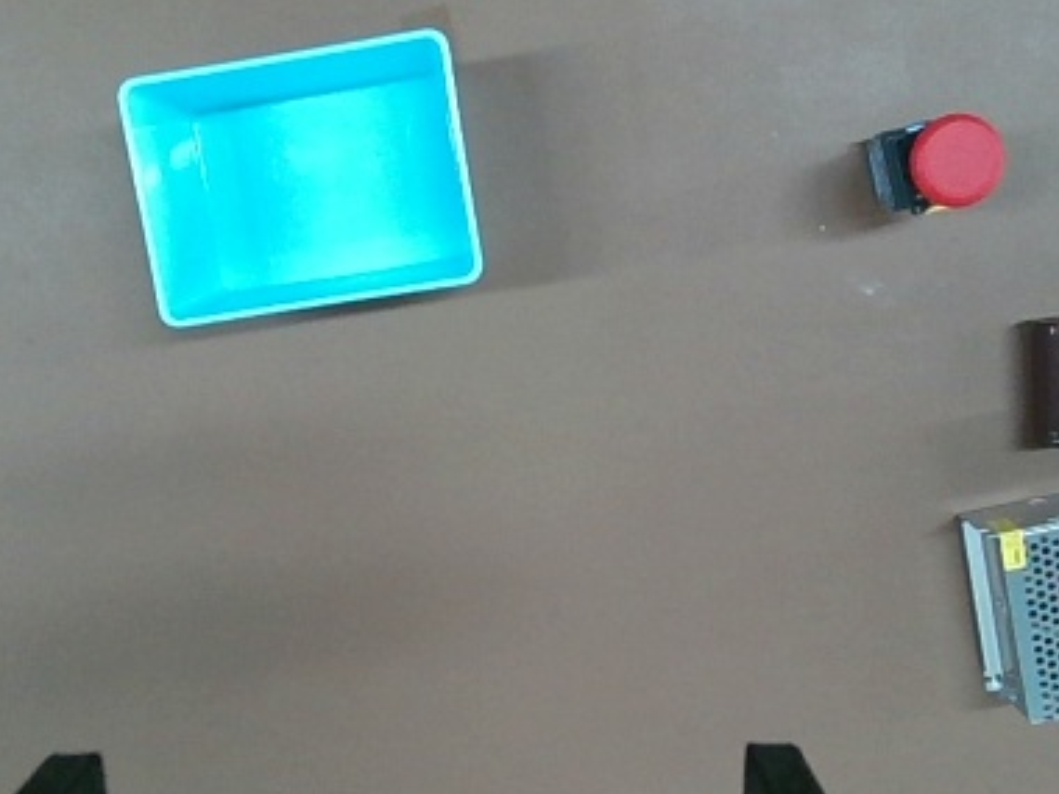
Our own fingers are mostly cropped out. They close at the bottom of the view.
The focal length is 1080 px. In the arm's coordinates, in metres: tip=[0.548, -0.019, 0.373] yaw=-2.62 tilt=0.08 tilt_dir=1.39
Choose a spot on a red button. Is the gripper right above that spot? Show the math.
Red button: pixel (937, 168)
Spot straight below the gripper: (518, 375)
Offset right in the picture ~ 0.179 m
Offset up in the picture ~ 0.097 m
Picture right, in the arm's axes = (cos(yaw), sin(yaw)) = (cos(-2.62), sin(-2.62)) = (-0.867, -0.498)
Picture up, in the arm's axes = (-sin(yaw), cos(yaw)) = (0.498, -0.867)
Move = offset right * picture right + offset up * picture up = 0.179 * (-0.867, -0.498) + 0.097 * (0.498, -0.867) = (-0.107, -0.173) m
Goal = tip + move = (0.548, -0.019) + (-0.107, -0.173) = (0.441, -0.192) m
Length of the move = sqrt((-0.107)**2 + (-0.173)**2) = 0.203 m
Lined up (within 0.02 m)? 0.203 >= 0.02, so no
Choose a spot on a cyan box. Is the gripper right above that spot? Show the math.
Cyan box: pixel (302, 179)
Spot straight below the gripper: (518, 375)
Offset right in the picture ~ -0.105 m
Offset up in the picture ~ 0.101 m
Picture right, in the arm's axes = (cos(yaw), sin(yaw)) = (cos(-2.62), sin(-2.62)) = (-0.867, -0.498)
Picture up, in the arm's axes = (-sin(yaw), cos(yaw)) = (0.498, -0.867)
Move = offset right * picture right + offset up * picture up = -0.105 * (-0.867, -0.498) + 0.101 * (0.498, -0.867) = (0.141, -0.035) m
Goal = tip + move = (0.548, -0.019) + (0.141, -0.035) = (0.689, -0.054) m
Length of the move = sqrt(0.141**2 + (-0.035)**2) = 0.145 m
Lined up (within 0.02 m)? 0.145 >= 0.02, so no
